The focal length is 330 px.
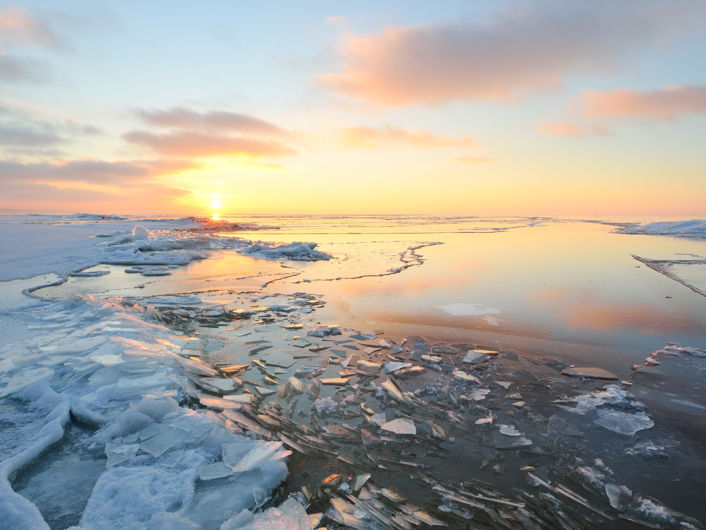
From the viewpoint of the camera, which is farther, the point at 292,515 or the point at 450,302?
the point at 450,302

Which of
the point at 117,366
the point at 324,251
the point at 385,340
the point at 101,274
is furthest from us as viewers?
the point at 324,251

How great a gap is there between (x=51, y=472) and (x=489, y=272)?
38.2 feet

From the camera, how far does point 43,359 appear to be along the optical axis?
413 cm

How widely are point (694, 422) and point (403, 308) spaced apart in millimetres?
4735

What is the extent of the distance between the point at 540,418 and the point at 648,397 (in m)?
1.52

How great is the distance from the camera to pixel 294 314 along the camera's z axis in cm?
702

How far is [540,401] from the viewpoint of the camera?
12.6 ft

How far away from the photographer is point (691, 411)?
11.9ft

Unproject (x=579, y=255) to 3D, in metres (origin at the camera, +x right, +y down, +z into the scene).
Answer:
(10.84, -0.44, 16.05)

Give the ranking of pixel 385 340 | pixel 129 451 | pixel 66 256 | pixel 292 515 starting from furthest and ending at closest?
pixel 66 256 > pixel 385 340 > pixel 129 451 > pixel 292 515

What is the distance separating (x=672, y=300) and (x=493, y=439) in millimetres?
8055

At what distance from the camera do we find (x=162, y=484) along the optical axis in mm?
2448

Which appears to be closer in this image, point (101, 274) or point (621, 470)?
point (621, 470)

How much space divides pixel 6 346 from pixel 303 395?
14.0ft

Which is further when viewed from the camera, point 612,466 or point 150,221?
point 150,221

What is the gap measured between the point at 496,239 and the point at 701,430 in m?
22.9

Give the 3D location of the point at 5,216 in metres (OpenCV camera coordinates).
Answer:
(-62.39, -8.63, 59.55)

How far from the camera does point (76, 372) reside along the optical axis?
3840 mm

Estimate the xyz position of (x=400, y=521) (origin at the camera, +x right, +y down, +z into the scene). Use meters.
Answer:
(0.32, 1.75, 2.27)

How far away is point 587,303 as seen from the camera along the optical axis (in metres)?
7.74

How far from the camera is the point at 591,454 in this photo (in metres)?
2.98

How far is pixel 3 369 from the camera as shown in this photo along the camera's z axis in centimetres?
387
